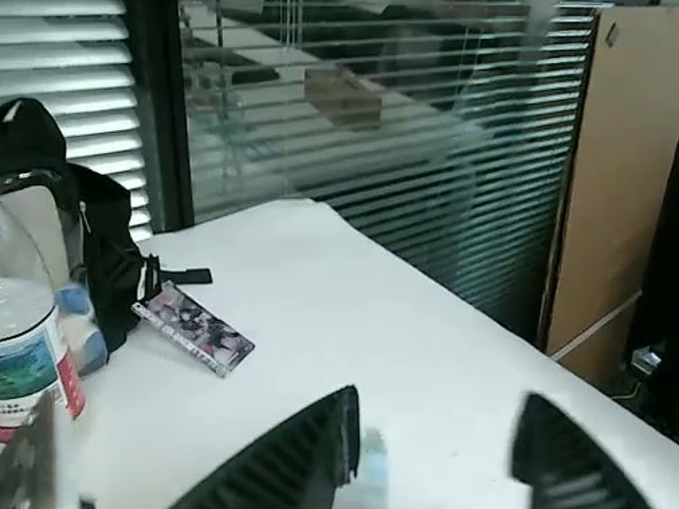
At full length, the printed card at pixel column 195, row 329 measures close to 0.093 m.
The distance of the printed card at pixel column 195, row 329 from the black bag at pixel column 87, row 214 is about 0.126 m.
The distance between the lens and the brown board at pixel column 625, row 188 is 1.144 m.
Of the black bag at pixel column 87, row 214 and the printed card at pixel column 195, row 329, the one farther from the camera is the printed card.
